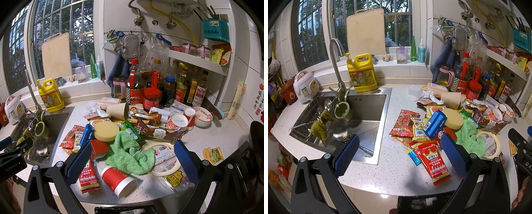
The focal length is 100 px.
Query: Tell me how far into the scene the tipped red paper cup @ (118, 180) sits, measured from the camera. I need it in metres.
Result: 0.208 m
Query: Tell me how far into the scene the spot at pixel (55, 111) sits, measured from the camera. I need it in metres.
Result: 0.545 m
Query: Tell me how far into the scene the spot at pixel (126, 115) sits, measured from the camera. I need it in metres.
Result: 0.436 m
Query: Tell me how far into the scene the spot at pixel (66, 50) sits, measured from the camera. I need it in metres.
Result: 0.516 m
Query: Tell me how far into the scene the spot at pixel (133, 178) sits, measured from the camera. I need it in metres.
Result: 0.215 m
